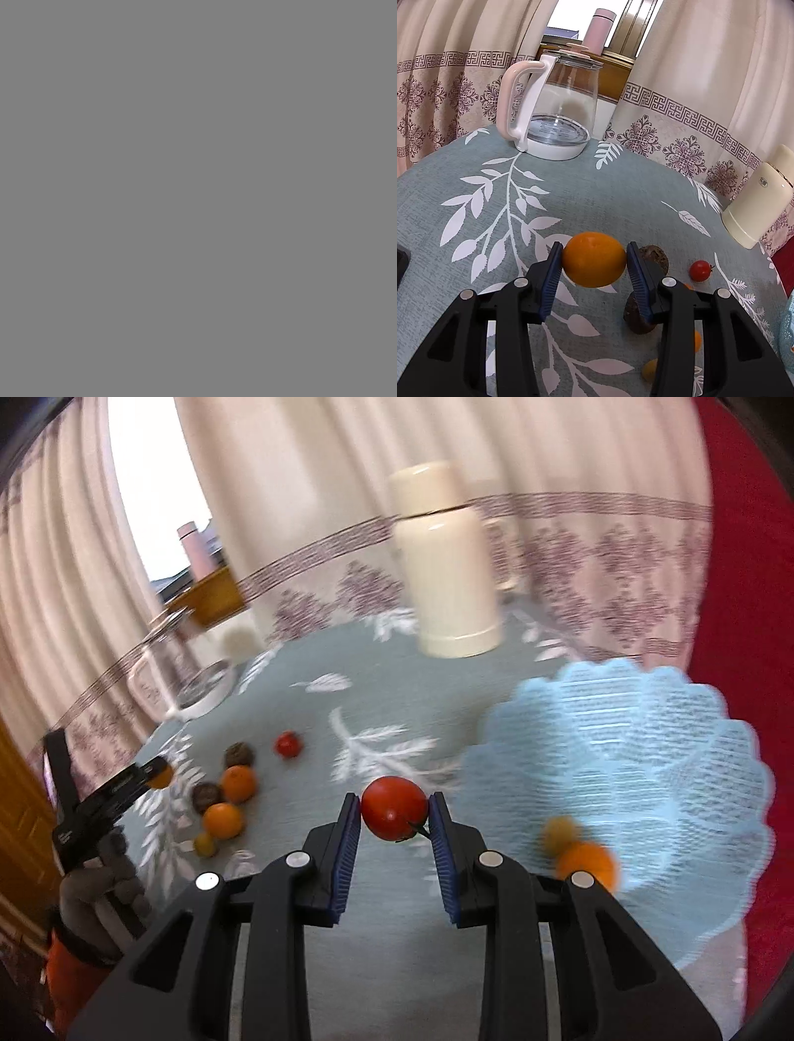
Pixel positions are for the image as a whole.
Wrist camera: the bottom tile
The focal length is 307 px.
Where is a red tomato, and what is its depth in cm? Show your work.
Position in the image: (393, 807)
Endpoints: (394, 776), (394, 842)
Span in the image = 842 − 776 = 66 px
True span ≈ 2.7 cm
Distance from the camera = focal length × true span / span in the image = 307 × 2.7 / 66 = 12.6 cm
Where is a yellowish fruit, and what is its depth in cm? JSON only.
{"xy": [560, 831], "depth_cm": 15.2}
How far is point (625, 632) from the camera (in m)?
0.56
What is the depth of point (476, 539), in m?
0.29
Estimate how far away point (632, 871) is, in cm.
13.0
